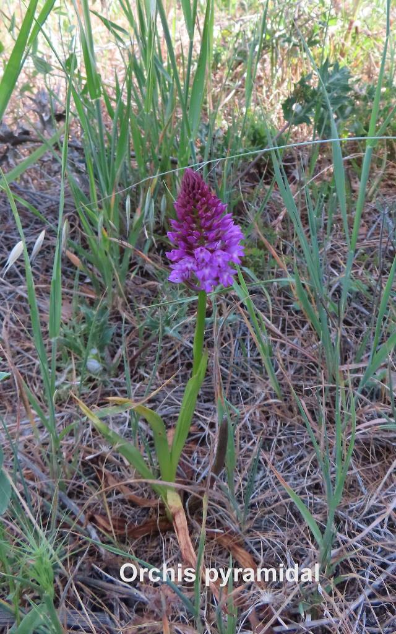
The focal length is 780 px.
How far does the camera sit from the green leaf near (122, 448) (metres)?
Somewhere near 0.438 m.

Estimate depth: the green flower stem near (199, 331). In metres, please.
Roughly 0.437 m from the viewpoint.

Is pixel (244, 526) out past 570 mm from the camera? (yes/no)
no

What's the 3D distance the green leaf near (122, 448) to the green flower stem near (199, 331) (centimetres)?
Looks like 7.9 cm.

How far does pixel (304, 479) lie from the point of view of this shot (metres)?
0.479 m from the camera.

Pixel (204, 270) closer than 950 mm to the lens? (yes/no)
yes

